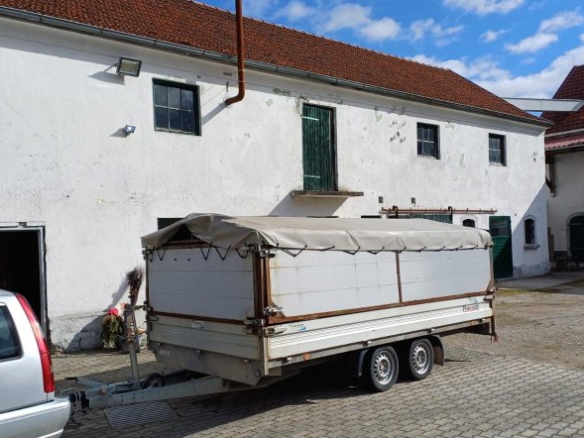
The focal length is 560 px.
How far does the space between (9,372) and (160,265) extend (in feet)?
9.62

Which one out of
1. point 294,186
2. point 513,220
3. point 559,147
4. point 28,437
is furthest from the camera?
point 559,147

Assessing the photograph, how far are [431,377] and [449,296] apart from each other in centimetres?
116

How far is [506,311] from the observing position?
1406cm

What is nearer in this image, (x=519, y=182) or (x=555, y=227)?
(x=519, y=182)

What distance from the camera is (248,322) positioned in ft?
19.1

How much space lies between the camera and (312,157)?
14.7 metres

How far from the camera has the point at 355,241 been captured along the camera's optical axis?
6821mm

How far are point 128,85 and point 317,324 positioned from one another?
7329 mm

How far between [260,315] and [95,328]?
6216 millimetres

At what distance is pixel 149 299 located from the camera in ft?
24.8

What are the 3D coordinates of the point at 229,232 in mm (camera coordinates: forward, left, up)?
(5998, 666, -142)

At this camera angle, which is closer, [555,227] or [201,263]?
[201,263]

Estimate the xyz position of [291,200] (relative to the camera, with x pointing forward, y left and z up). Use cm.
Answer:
(1408, 3, 46)

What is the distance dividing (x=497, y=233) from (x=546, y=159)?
8596mm

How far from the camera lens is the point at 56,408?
15.4 ft

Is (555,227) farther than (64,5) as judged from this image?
Yes

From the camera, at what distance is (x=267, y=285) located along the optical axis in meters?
5.85

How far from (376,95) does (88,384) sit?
12228 mm

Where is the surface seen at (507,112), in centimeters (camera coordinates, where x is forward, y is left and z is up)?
(2087, -795, 394)

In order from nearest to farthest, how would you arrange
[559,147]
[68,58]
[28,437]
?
[28,437], [68,58], [559,147]

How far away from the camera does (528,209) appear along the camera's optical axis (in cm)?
2179

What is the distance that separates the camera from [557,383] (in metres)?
7.47
